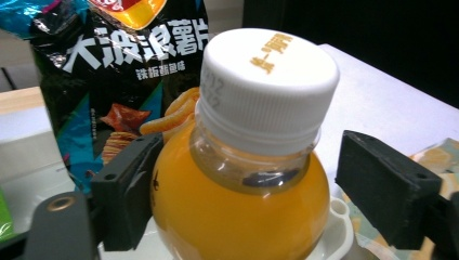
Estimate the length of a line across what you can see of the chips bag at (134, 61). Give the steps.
Physical span ≈ 12.1 cm
Opposite edges: (45, 103), (207, 28)
Span in pixels = √((207 - 45)² + (103 - 28)²) = 179 px
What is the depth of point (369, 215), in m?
0.079
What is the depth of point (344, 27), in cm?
122.1
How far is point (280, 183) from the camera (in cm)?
6.2
